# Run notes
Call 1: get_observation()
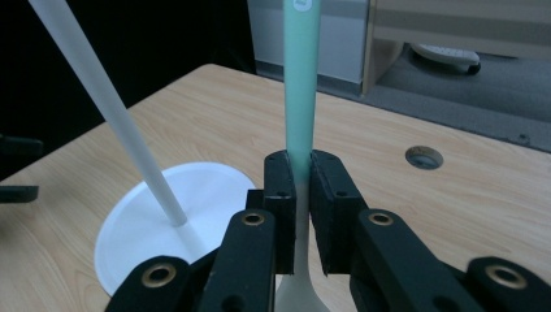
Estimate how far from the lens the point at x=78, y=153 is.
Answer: The point at x=78, y=153 sits 19.7 in from the camera.
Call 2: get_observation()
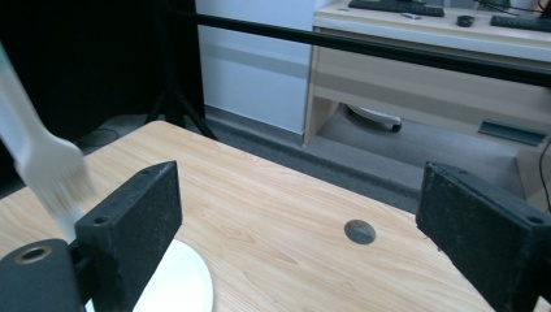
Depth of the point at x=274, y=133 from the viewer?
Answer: In this image, the depth of the point at x=274, y=133 is roughly 68.0 in.
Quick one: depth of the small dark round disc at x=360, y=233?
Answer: The depth of the small dark round disc at x=360, y=233 is 17.8 in.
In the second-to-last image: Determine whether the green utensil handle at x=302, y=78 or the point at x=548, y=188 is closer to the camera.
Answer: Between the green utensil handle at x=302, y=78 and the point at x=548, y=188, the one closer to the camera is the green utensil handle at x=302, y=78.
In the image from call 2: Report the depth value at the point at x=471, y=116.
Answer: The z-distance from the camera to the point at x=471, y=116 is 47.2 in.
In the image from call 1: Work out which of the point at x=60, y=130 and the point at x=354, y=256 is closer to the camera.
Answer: Of the point at x=60, y=130 and the point at x=354, y=256, the lower depth value goes to the point at x=354, y=256.
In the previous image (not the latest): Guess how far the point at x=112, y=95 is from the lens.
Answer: The camera is separated from the point at x=112, y=95 by 8.8 in.
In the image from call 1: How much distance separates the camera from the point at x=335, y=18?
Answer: The point at x=335, y=18 appears at a camera distance of 54.4 in.
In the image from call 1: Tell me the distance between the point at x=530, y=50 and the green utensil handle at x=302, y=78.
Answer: A string stretched from the point at x=530, y=50 to the green utensil handle at x=302, y=78 would measure 54.6 in.
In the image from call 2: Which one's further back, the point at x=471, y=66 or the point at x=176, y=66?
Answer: Comparing the point at x=471, y=66 with the point at x=176, y=66, the object at greater depth is the point at x=176, y=66.
